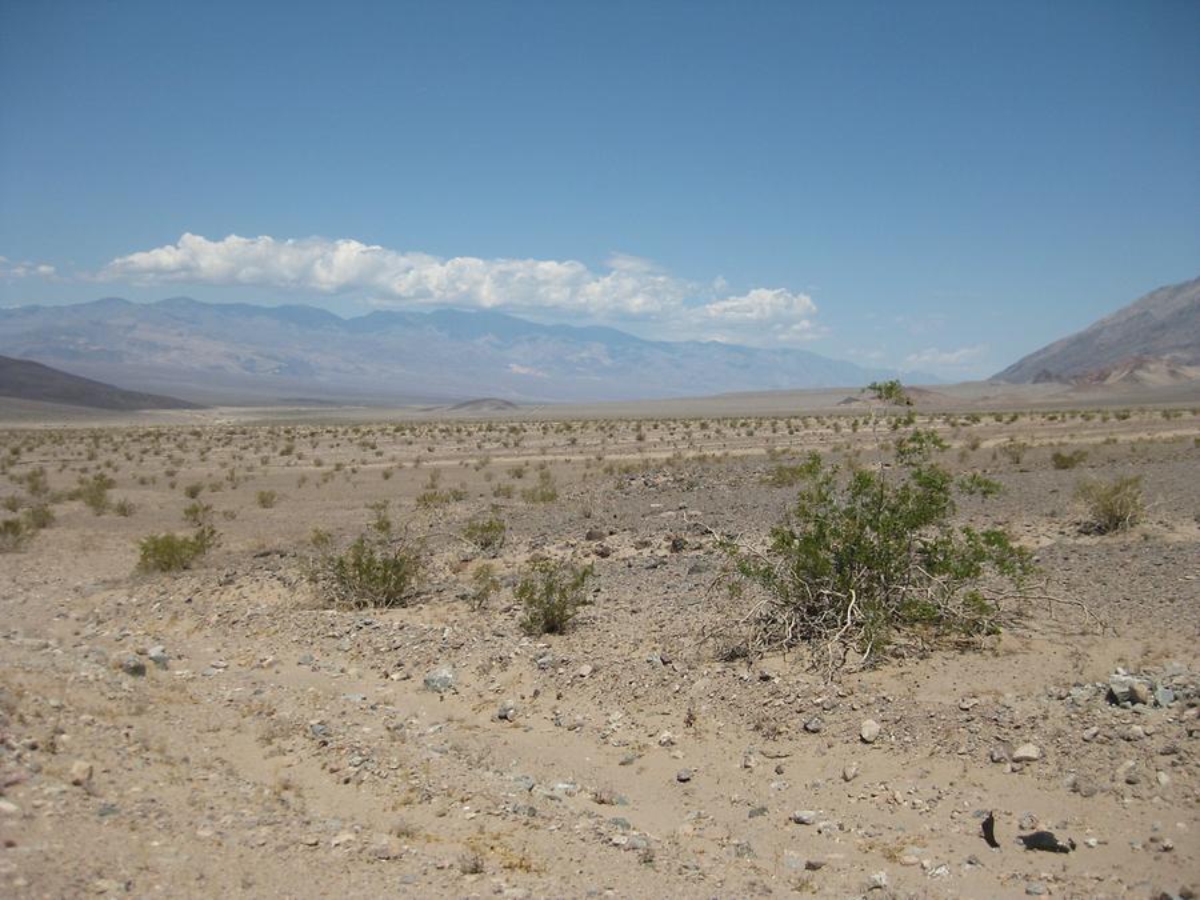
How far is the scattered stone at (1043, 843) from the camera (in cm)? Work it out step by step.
Endpoints: (1018, 839), (1076, 844)
True size ≈ 37.0 cm
Size in the image = √((1076 − 1018)² + (844 − 839)²) = 58 px
Focal length ≈ 890 px
Distance = focal length × true size / size in the image = 890 × 37.0 / 58 = 567.8 cm
